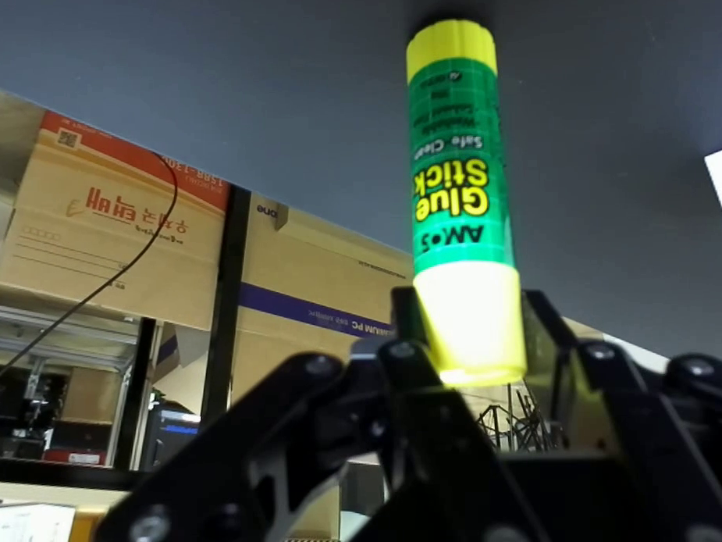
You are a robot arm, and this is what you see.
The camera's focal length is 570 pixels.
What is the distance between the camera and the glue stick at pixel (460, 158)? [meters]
Around 0.166 meters.
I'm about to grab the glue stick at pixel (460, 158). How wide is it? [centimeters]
Close to 2.8 centimeters.
